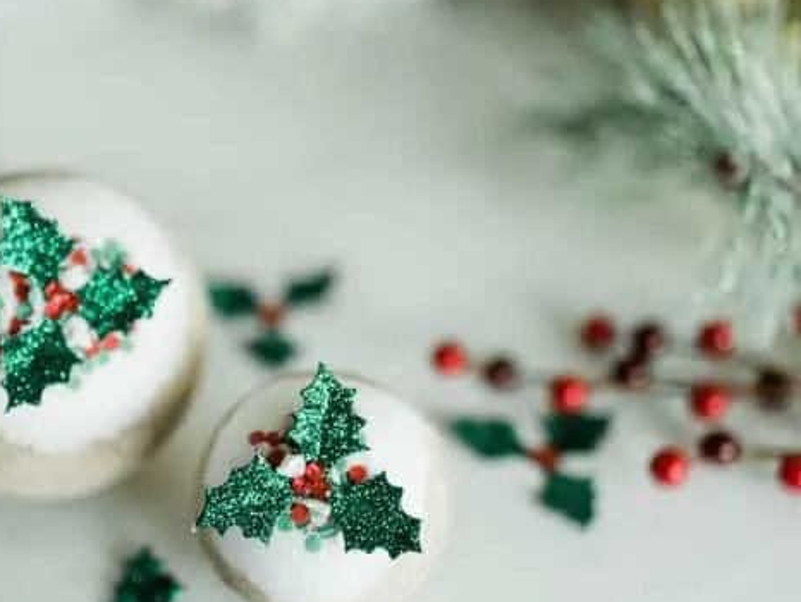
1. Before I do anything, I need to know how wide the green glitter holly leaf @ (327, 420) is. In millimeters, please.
Approximately 13 millimeters
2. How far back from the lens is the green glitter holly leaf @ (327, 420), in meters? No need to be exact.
Approximately 0.43 meters
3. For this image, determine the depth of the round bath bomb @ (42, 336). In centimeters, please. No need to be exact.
Approximately 43 centimeters
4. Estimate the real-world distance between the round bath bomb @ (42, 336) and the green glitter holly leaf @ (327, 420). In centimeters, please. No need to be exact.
Approximately 6 centimeters
